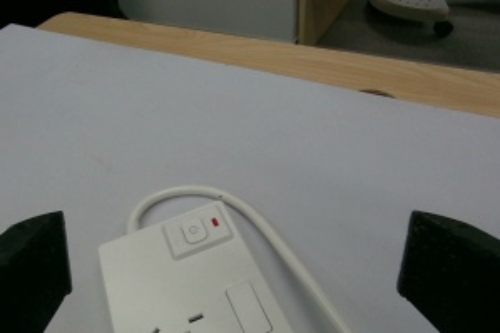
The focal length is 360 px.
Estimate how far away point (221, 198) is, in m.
0.265
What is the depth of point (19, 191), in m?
0.311
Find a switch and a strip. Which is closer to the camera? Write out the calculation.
Switch: at (193, 231), depth ≈ 22.1 cm
Strip: at (214, 327), depth ≈ 18.2 cm
Comparison: 18.2 < 22.1
Closer: strip
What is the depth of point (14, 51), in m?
0.508
